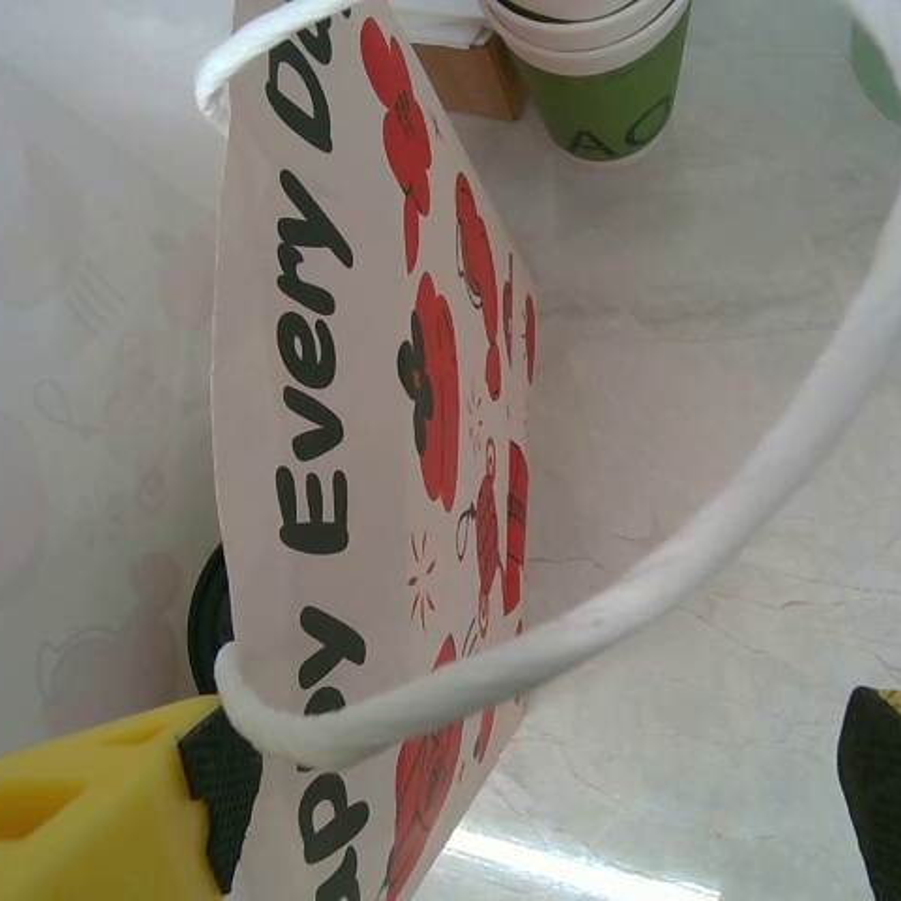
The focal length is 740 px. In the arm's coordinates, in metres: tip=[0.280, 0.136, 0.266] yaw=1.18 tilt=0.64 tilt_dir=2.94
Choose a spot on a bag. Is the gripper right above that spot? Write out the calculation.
Bag: pixel (320, 376)
Spot straight below the gripper: (622, 619)
Offset right in the image ≈ -0.035 m
Offset up in the image ≈ 0.049 m
Image right, in the arm's axes = (cos(yaw), sin(yaw)) = (cos(1.18), sin(1.18)) = (0.381, 0.925)
Image up, in the arm's axes = (-sin(yaw), cos(yaw)) = (-0.925, 0.381)
Move = offset right * image right + offset up * image up = -0.035 * (0.381, 0.925) + 0.049 * (-0.925, 0.381) = (-0.059, -0.014) m
Target = tip + move = (0.280, 0.136) + (-0.059, -0.014) = (0.221, 0.122) m
Length of the move = sqrt((-0.059)^2 + (-0.014)^2) = 0.061 m
Lined up (within 0.02 m)? 0.061 >= 0.02, so no
